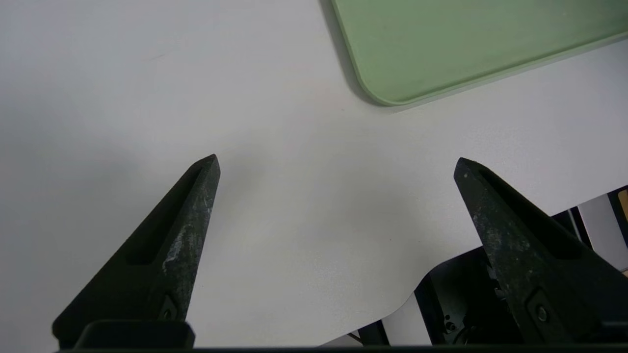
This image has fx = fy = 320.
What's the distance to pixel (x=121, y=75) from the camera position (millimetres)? 241mm
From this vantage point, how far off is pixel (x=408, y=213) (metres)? 0.273m
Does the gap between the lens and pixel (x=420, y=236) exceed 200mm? Yep
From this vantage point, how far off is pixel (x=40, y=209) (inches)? 9.0in
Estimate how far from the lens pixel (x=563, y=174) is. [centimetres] 30.0cm
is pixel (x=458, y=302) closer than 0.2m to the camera Nope
